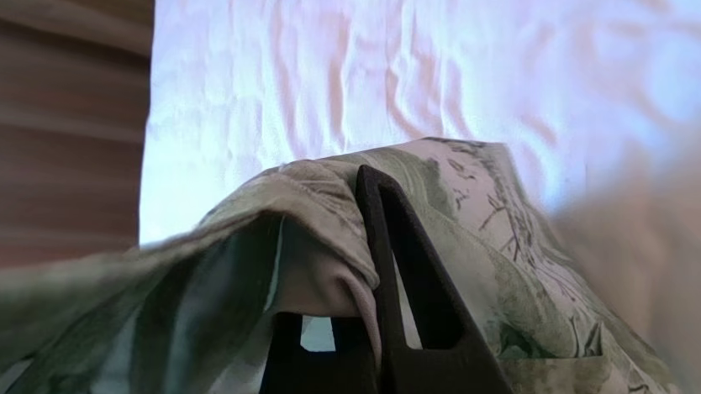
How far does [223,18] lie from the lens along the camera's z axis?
0.661 meters

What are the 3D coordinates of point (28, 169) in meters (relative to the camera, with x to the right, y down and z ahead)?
(-0.801, -0.069, 1.272)

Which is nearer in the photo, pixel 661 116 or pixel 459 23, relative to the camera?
pixel 661 116

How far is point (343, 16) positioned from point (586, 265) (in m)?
0.307

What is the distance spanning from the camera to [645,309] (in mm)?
285

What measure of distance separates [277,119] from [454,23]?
22.2cm

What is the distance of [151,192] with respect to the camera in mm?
781

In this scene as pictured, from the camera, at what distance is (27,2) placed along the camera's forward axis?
119.8 cm

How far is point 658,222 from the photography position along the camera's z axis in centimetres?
28.4

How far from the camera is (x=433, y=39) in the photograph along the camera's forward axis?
41.4 centimetres

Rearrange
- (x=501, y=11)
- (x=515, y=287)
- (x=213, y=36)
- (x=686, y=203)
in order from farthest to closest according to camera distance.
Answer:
(x=213, y=36) → (x=501, y=11) → (x=686, y=203) → (x=515, y=287)

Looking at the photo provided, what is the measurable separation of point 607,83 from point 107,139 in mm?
1367

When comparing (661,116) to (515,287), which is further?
(661,116)

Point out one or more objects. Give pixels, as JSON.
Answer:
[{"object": "shirt", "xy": [526, 261]}]

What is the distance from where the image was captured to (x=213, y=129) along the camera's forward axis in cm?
65.5

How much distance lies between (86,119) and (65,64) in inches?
5.86

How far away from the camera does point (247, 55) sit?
1.999ft

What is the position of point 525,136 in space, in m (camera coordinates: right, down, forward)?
(0.109, -0.038, 0.349)
